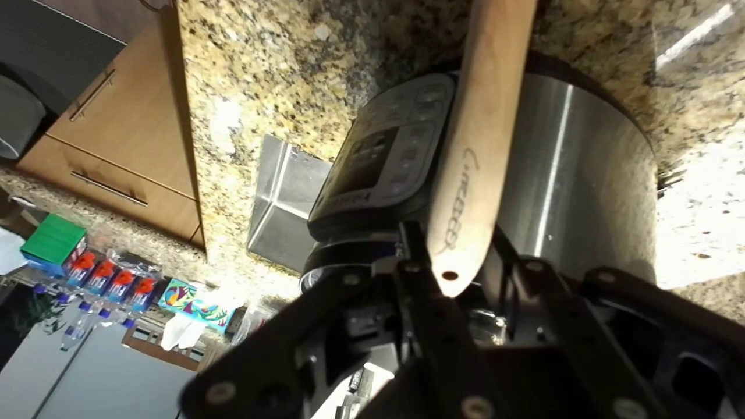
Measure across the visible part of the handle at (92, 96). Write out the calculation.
Real size ≈ 19.7 cm
Opposite edges: (72, 121), (115, 71)
Size in the image = √((115 - 72)² + (121 - 71)²) = 66 px
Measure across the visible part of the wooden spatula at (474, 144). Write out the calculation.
Real size ≈ 2.2 cm
Opposite edges: (446, 138), (508, 151)
Size in the image = √((508 - 446)² + (151 - 138)²) = 63 px
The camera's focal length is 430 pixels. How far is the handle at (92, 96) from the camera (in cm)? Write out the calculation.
Distance from the camera = focal length × real size / size in the image = 430 × 19.7 / 66 = 128.3 cm
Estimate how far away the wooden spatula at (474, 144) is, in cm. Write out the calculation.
Distance from the camera = focal length × real size / size in the image = 430 × 2.2 / 63 = 15.0 cm
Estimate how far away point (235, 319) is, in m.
1.481
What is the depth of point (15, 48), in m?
2.142
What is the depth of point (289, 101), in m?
0.443
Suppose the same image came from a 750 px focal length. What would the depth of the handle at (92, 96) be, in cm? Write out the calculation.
Distance from the camera = focal length × real size / size in the image = 750 × 19.7 / 66 = 223.9 cm
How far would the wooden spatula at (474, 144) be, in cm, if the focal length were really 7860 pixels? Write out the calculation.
Distance from the camera = focal length × real size / size in the image = 7860 × 2.2 / 63 = 274.5 cm
